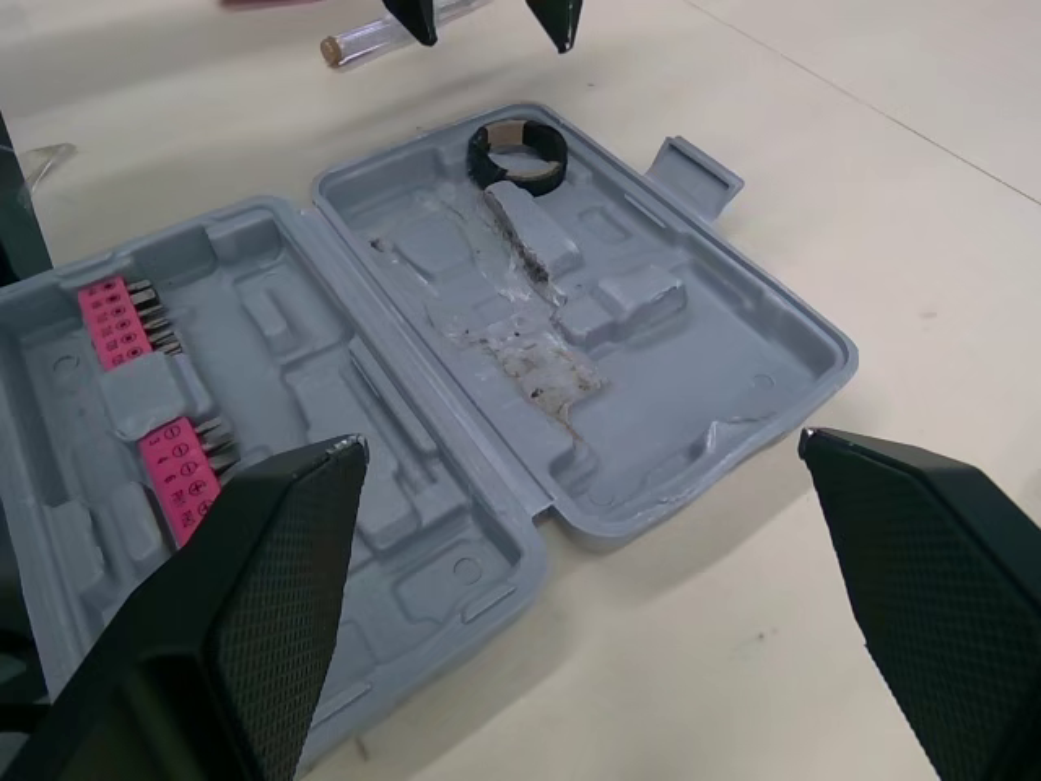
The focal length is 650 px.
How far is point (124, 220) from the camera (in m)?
0.283
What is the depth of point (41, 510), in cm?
18.1
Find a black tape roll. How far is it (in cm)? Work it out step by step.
Position in the image: (505, 134)
Opposite edges: (467, 158), (566, 158)
Apparent size = 566 - 467 = 99 px
True size ≈ 4.4 cm
Distance from the camera = focal length * true size / apparent size = 650 * 4.4 / 99 = 28.9 cm
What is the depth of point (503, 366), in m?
0.217
